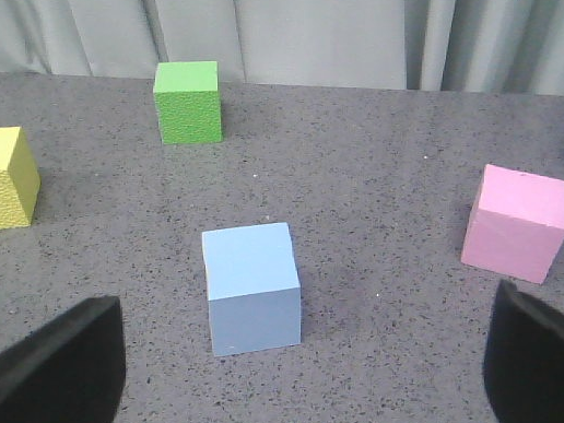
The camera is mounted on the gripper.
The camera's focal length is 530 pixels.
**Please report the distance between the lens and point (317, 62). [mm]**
Close to 633 millimeters.

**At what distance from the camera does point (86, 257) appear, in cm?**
43.6 centimeters from the camera.

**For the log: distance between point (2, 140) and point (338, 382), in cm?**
About 32.9 centimeters apart.

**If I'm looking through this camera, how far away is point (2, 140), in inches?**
It's roughly 17.7 inches from the lens.

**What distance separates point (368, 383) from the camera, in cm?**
Point (368, 383) sits about 35.1 centimeters away.

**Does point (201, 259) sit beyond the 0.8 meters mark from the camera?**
no

